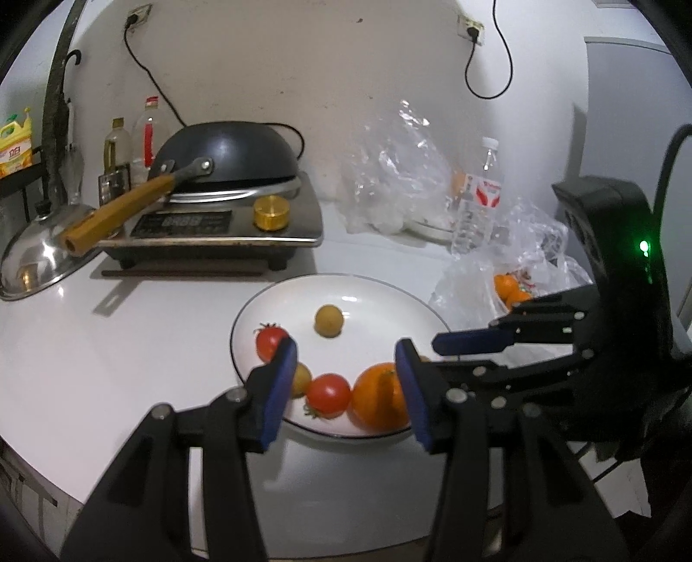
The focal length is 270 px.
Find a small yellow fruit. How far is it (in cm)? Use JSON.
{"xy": [328, 319], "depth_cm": 21.7}
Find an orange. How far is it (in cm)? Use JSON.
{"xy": [378, 403], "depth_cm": 13.4}
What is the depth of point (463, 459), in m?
0.048
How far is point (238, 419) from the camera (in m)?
0.069
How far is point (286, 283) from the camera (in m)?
0.247
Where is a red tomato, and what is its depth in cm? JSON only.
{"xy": [328, 397], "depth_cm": 14.8}
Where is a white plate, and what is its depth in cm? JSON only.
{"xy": [380, 314], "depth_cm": 25.6}
